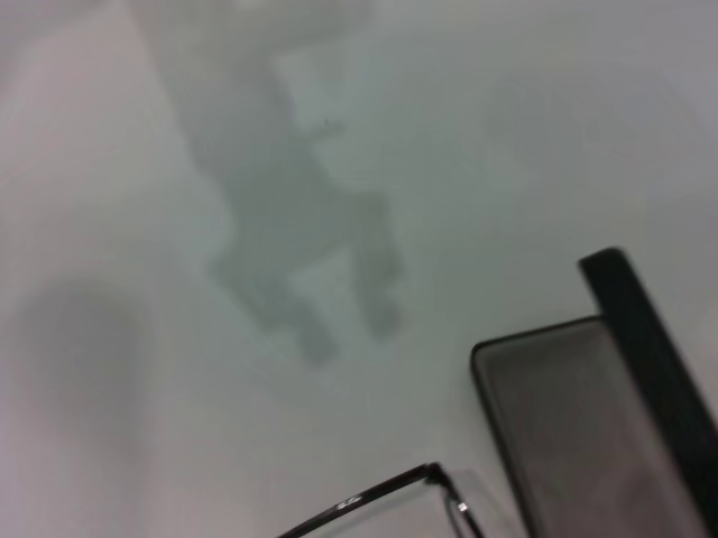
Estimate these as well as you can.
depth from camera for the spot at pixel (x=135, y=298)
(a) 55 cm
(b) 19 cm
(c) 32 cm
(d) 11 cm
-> (c)
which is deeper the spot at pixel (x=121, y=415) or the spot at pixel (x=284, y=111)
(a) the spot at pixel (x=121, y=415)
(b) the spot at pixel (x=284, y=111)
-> (b)
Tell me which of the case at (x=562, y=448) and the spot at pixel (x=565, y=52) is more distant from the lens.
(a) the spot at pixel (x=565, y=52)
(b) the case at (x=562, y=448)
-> (a)
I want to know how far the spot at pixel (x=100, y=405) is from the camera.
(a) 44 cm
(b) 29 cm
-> (b)
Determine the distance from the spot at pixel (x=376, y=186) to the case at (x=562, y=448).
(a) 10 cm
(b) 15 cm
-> (b)
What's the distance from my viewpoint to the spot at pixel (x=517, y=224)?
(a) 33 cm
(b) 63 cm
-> (a)
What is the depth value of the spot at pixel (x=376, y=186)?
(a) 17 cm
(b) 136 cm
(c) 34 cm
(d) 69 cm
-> (c)
